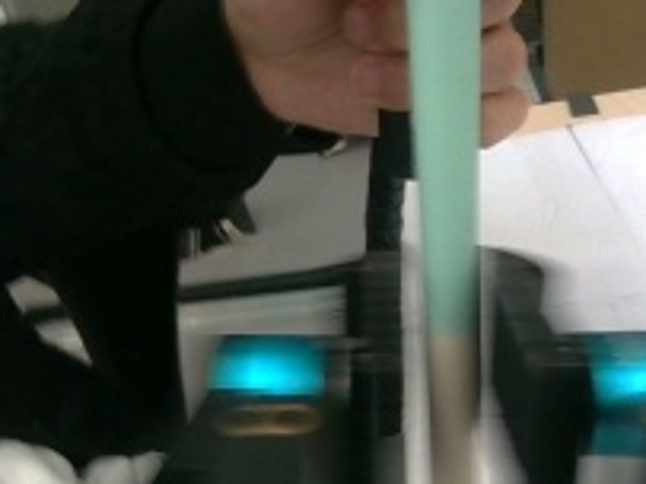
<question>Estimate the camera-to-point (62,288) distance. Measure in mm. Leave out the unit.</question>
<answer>441</answer>
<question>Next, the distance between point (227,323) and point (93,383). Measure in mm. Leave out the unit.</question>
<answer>1036</answer>
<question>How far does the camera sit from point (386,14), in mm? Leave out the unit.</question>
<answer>211</answer>
